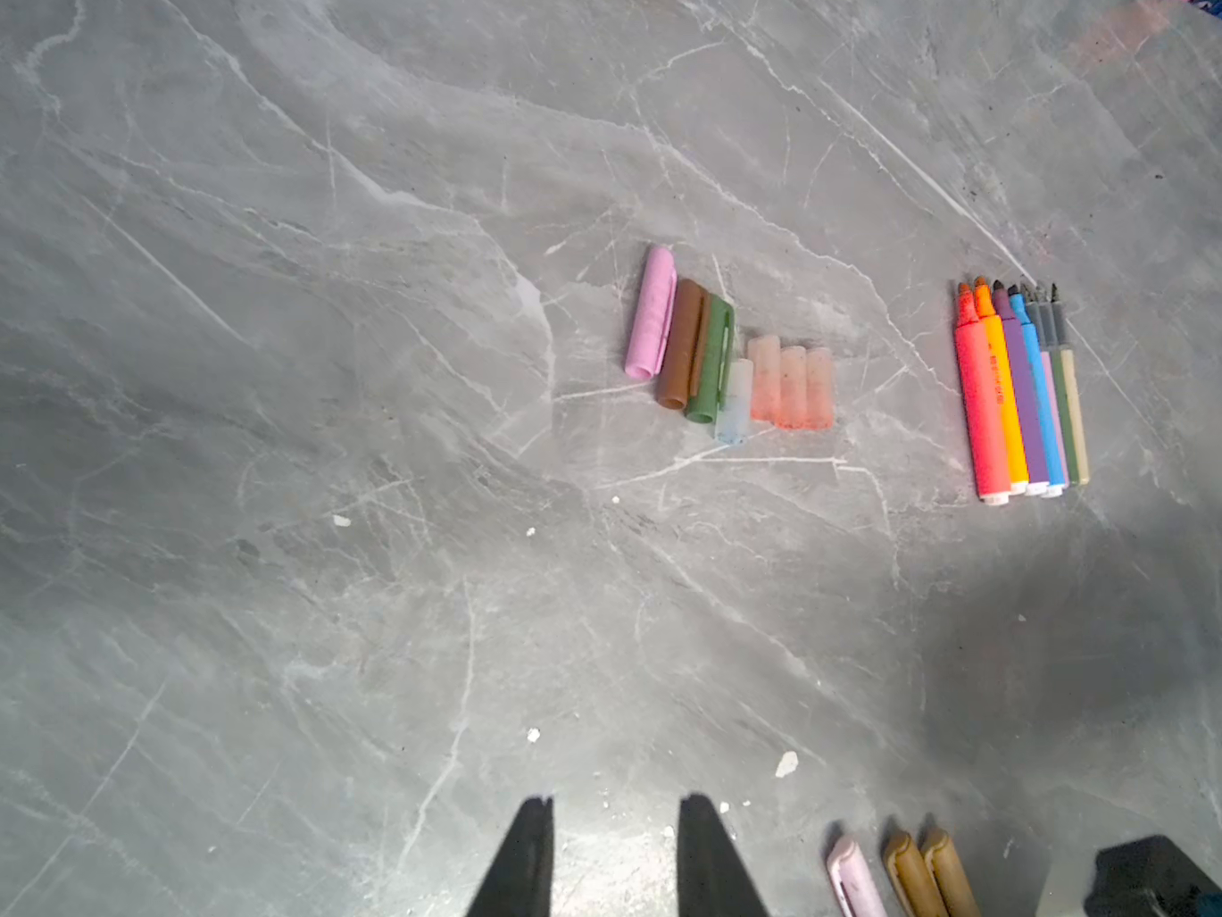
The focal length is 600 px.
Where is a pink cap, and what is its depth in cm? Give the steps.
Location: (645, 356)
Opposite edges: (639, 380), (667, 249)
Size in pixels = √((667 − 639)² + (380 − 249)²) = 134 px
True size ≈ 6.0 cm
Distance from the camera = focal length × true size / size in pixels = 600 × 6.0 / 134 = 26.9 cm
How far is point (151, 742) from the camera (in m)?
0.190
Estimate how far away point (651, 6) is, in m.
0.308
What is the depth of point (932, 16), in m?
0.397
